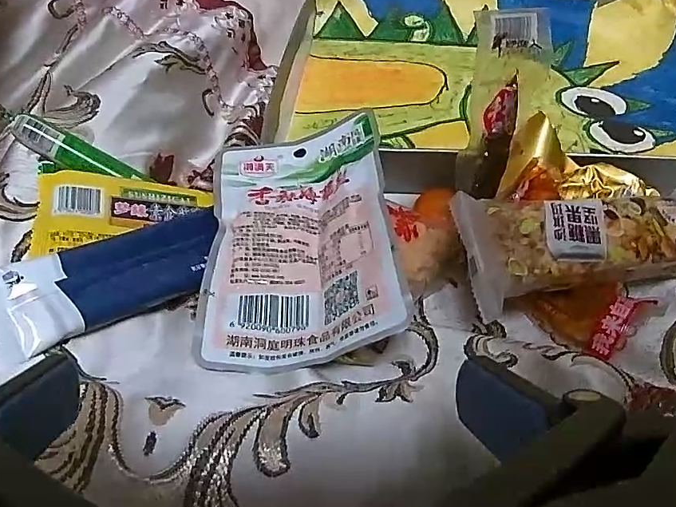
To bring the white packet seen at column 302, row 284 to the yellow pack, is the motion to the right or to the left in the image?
left
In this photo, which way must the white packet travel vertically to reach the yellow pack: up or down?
up
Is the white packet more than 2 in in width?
yes
